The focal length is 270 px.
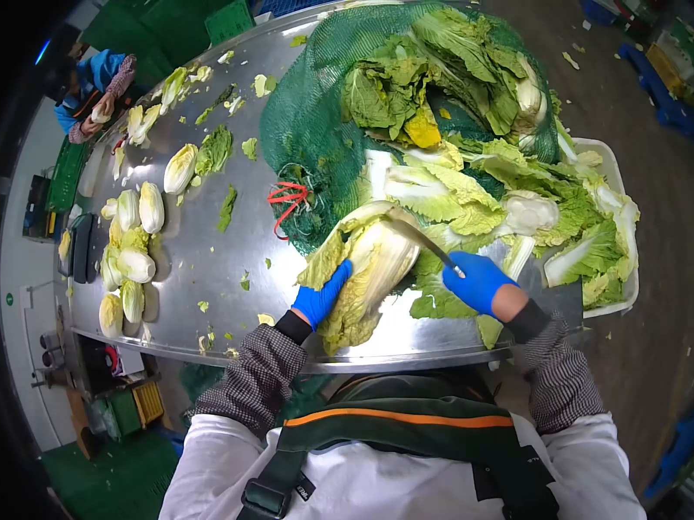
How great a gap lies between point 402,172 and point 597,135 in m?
1.37

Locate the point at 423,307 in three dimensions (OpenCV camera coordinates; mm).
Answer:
(140, 89, 473)

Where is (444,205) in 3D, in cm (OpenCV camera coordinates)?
(16.7, -9.6, 43.3)

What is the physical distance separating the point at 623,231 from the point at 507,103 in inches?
23.56

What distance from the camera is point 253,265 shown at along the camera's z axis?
0.56 m

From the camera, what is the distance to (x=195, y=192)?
0.65 m

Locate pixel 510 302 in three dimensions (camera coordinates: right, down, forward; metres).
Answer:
(0.188, 0.049, 0.263)

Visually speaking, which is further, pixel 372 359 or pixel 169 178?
pixel 169 178

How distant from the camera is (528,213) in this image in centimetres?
38.3

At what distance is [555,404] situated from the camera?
21.3 cm

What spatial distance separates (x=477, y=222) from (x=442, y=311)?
17.4 cm

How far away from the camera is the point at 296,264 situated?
1.763 ft

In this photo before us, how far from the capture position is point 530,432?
0.17 metres

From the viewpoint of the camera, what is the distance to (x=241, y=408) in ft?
0.95

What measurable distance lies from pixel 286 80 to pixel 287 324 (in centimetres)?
44.1

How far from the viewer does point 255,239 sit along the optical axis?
0.57 metres

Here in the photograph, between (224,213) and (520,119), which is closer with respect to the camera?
(520,119)

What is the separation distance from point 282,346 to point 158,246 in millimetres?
615

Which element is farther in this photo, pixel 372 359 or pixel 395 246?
pixel 372 359

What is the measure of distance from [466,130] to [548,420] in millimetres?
523

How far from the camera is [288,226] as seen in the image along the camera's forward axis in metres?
0.49
